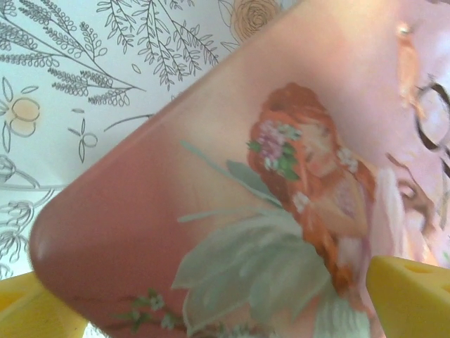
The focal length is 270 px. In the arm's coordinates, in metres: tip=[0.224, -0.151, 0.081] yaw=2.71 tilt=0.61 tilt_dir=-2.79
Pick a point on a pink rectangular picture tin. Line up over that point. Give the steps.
Pink rectangular picture tin: pixel (236, 220)
Where the gripper would land: (232, 269)
Offset right in the picture ~ -0.002 m
Offset up in the picture ~ 0.020 m
Picture right, in the arm's axes = (cos(yaw), sin(yaw)) = (cos(2.71), sin(2.71)) = (-0.908, 0.418)
Picture up, in the arm's axes = (-sin(yaw), cos(yaw)) = (-0.418, -0.908)
Move = offset right * picture right + offset up * picture up = -0.002 * (-0.908, 0.418) + 0.020 * (-0.418, -0.908) = (-0.007, -0.019) m
Goal = tip + move = (0.224, -0.151) + (-0.007, -0.019) = (0.217, -0.170) m
Distance to move = sqrt((-0.007)**2 + (-0.019)**2) = 0.02025 m
Lined up before the move (within 0.02 m)? 0.02025 >= 0.02, so no
